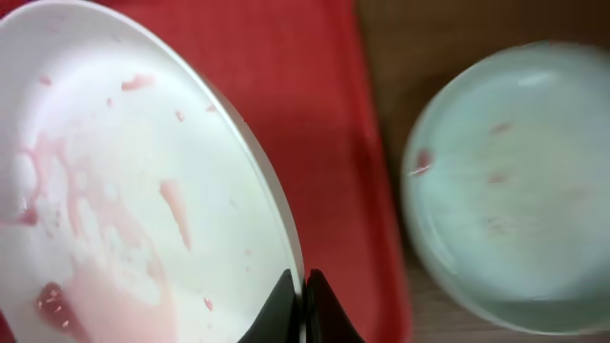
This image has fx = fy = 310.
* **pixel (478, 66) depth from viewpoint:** 7.8 inches
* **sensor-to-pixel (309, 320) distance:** 2.9 inches
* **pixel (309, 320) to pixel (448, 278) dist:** 6.0 inches
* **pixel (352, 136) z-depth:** 8.5 inches
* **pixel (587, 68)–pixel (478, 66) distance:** 3.2 inches
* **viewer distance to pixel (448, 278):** 7.5 inches
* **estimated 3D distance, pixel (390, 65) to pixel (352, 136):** 2.4 inches
